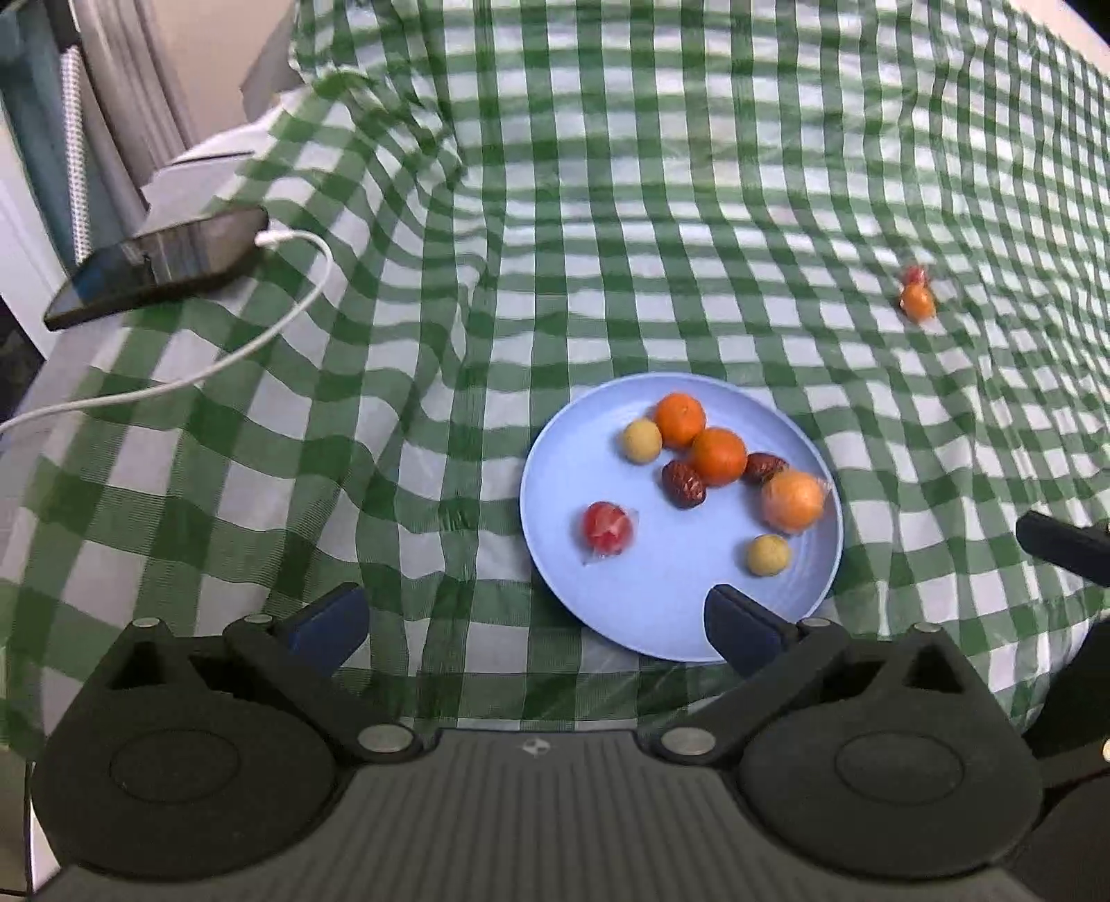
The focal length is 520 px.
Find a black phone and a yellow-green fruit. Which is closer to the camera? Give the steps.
Black phone: pixel (198, 254), depth ~ 22.8 cm
Yellow-green fruit: pixel (642, 440), depth ~ 32.5 cm
Comparison: 22.8 < 32.5
Closer: black phone
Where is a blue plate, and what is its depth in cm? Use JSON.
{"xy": [642, 596], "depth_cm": 28.4}
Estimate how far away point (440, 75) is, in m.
0.453
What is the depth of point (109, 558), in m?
0.149
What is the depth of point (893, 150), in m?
0.464
